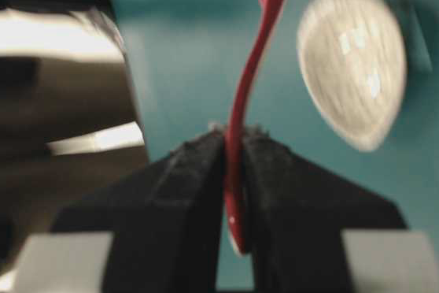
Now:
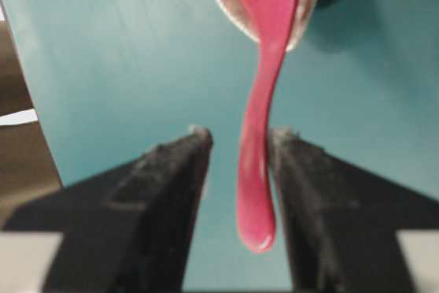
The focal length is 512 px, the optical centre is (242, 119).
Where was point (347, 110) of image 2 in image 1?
[412, 196]
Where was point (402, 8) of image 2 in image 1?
out of view
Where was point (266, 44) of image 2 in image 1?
moved
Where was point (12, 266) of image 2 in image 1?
on the gripper
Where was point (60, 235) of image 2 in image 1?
on the gripper
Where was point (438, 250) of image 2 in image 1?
on the gripper
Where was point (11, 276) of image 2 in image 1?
on the gripper
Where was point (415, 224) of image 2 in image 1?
on the gripper
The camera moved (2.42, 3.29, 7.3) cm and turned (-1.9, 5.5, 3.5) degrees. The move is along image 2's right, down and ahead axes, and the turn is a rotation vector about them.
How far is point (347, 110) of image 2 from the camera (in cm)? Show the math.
Same point in image 1: (412, 196)
Lens distortion: small
Corrected for the turn = (412, 196) rotated by (1.9, -5.5, -3.5) degrees = (362, 168)
Parallax in y = 168 - 110 = 58 px
Pixels from centre = 168 - 119 = 49 px
Depth = (focal length · move down - pixels from centre · move ahead) / parallax = (512 · 3.29 - 49 · 7.3) / 58 = (1684.48 - 357.7) / 58 = 1326.78 / 58 = 22.9 cm
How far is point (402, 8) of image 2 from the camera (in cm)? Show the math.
Same point in image 1: out of view, so can't triangulate
Depth by eye ≈ 20.8 cm
